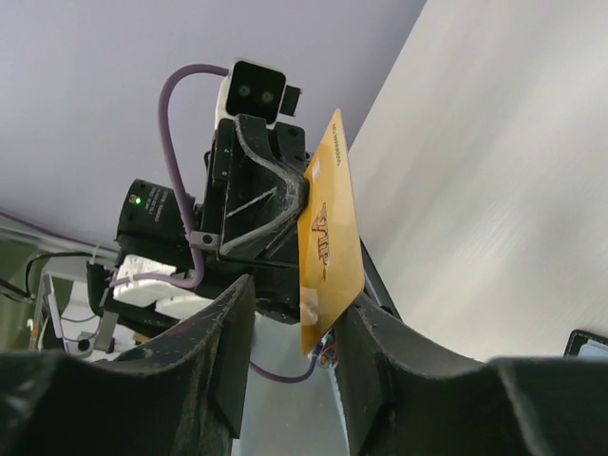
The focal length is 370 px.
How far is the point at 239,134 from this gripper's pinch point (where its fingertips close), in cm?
12.7

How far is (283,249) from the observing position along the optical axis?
21.3 cm

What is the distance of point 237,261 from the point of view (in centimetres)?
23.4

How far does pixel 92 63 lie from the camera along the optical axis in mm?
570

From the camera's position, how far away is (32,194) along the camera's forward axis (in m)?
0.66

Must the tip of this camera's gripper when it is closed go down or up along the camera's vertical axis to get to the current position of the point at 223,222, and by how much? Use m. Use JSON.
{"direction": "up", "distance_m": 0.025}

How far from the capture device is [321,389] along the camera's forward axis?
49.1cm

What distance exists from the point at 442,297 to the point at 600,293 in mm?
135

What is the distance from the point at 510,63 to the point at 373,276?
0.27 m

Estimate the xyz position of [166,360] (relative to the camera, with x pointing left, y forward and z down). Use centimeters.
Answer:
(2.5, 6.8, 2.4)

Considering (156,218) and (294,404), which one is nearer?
(156,218)

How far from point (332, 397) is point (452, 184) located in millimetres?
293

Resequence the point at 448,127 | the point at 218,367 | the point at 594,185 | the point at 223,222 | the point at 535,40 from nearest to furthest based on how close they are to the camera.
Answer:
the point at 218,367
the point at 223,222
the point at 594,185
the point at 535,40
the point at 448,127

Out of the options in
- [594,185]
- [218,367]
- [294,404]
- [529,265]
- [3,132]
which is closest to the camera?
[218,367]

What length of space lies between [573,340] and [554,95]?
0.19m

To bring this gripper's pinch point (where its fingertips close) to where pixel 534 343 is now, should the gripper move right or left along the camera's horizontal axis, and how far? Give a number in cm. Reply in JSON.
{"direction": "right", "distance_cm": 16.2}

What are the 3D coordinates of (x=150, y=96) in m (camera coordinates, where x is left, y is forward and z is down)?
(0.252, 0.608, -0.222)

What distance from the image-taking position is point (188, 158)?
67.6 centimetres

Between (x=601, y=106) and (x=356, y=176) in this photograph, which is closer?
(x=601, y=106)

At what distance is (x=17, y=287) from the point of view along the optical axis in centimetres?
72.3

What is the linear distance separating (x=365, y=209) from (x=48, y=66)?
528 millimetres

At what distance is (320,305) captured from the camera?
0.12 metres

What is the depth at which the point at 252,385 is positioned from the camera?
29.86 inches

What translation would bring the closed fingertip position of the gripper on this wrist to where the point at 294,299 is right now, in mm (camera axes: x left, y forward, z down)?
(6, 250, 53)

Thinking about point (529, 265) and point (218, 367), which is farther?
point (529, 265)

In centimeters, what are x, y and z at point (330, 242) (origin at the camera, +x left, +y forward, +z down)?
(-0.9, 12.9, 0.4)

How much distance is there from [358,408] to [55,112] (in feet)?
2.29
